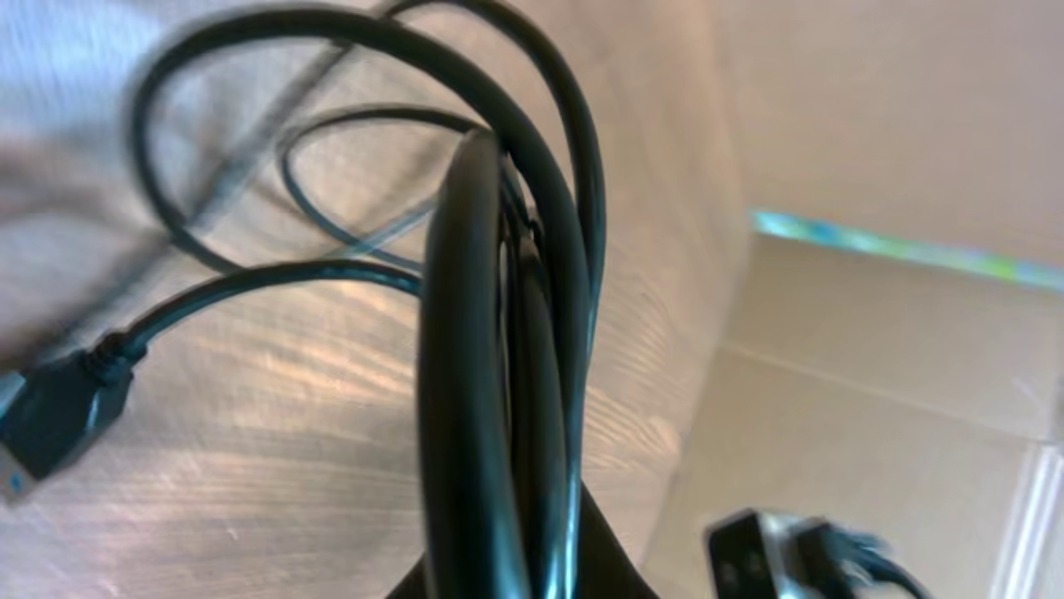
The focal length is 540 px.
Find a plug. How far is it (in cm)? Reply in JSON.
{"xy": [60, 398], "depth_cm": 15.7}
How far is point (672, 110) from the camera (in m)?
0.489
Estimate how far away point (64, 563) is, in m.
0.173
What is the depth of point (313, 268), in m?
0.221
